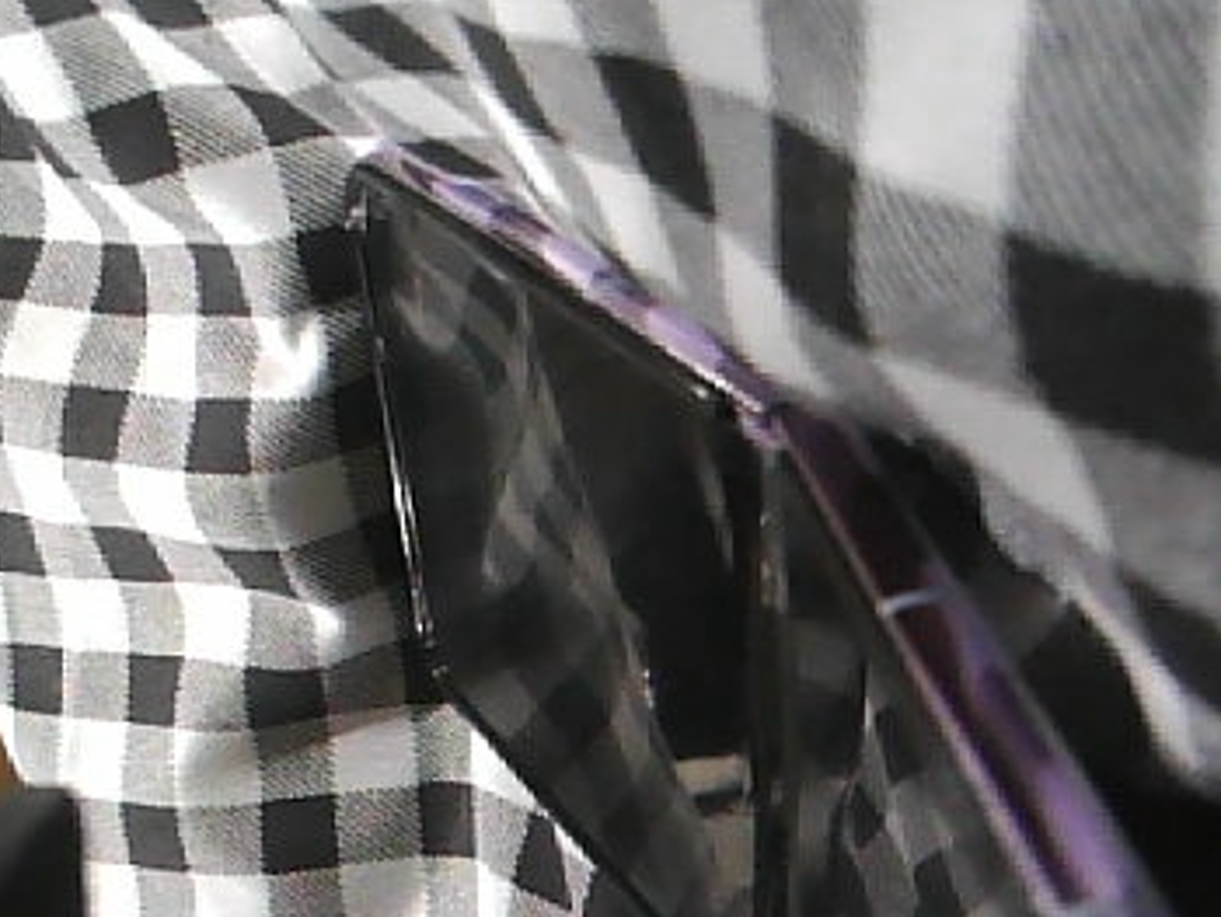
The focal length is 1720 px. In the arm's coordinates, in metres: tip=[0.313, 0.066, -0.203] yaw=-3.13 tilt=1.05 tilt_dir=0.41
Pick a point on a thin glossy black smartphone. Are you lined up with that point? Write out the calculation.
Thin glossy black smartphone: at (563, 601)
Going straight down, the gripper lands at: (812, 790)
Gap right in the image ≈ -0.044 m
Gap up in the image ≈ -0.021 m, ignoring height (the point only appears above the landing spot because of the viewpoint)
Image right, in the arm's axes = (cos(yaw), sin(yaw)) = (cos(-3.13), sin(-3.13)) = (-1.000, -0.012)
Image up, in the arm's axes = (-sin(yaw), cos(yaw)) = (0.012, -1.000)
Move = gap right × image right + gap up × image up = -0.044 × (-1.000, -0.012) + (-0.021) × (0.012, -1.000) = (0.044, 0.022) m
Goal = tip + move = (0.313, 0.066) + (0.044, 0.022) = (0.357, 0.088) m
Length of the move = √(0.044² + 0.022²) = 0.049 m
Lined up (within 0.02 m)? 0.049 ≥ 0.02, so no
